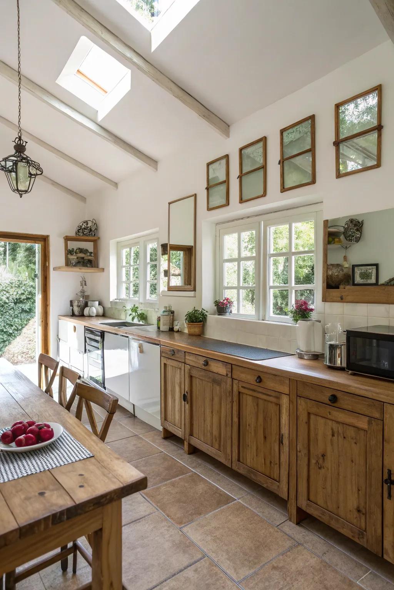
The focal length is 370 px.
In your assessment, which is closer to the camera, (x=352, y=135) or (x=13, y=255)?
(x=352, y=135)

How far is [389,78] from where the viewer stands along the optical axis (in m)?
2.04

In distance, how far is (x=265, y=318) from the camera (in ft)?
9.86

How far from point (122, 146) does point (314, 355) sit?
293cm

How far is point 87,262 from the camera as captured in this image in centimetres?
544

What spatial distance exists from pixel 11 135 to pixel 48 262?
1.74 meters

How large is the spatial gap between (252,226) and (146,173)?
1.84 meters

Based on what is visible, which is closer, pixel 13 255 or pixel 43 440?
pixel 43 440

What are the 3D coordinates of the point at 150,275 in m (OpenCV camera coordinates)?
(-0.58, -0.25, 4.57)

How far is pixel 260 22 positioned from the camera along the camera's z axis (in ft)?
7.20

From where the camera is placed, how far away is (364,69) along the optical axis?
7.10ft

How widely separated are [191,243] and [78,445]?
8.06ft

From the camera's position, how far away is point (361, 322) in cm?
218

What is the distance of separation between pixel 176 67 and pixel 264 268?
1653mm

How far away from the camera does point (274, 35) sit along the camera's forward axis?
7.36ft

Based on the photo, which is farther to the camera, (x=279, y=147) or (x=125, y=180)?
(x=125, y=180)

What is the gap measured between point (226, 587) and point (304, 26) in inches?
116

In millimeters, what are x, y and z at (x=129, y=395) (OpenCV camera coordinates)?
(-689, 1021, 3713)

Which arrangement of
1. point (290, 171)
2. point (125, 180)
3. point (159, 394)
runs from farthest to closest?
point (125, 180), point (159, 394), point (290, 171)

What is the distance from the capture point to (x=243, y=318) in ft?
10.4

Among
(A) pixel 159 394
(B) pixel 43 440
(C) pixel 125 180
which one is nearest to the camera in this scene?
(B) pixel 43 440

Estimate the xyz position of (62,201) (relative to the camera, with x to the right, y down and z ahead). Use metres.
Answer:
(-2.03, -1.41, 5.51)

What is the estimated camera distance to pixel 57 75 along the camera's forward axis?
129 inches
